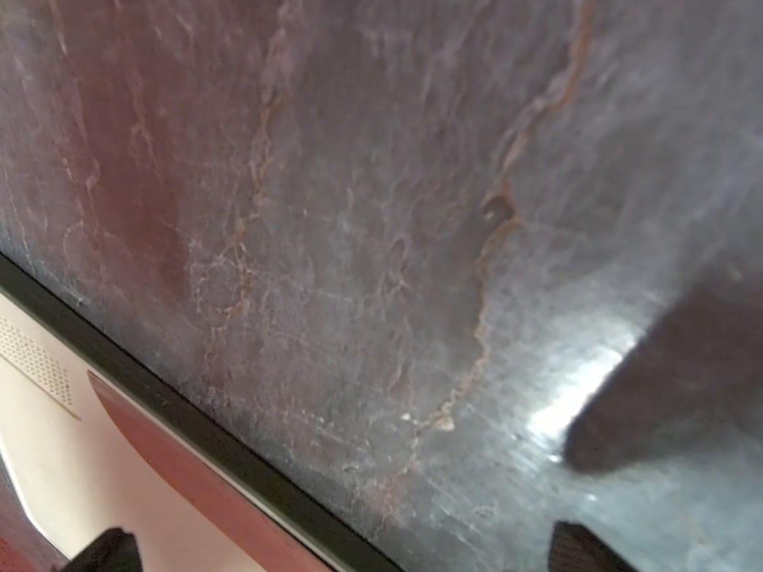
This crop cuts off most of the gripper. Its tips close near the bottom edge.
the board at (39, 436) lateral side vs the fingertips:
Left.
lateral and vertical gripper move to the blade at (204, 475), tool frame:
Left by 5.4cm, down by 4.7cm.
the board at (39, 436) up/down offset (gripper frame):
Down by 10.4cm.
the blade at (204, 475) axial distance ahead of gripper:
6.6cm.
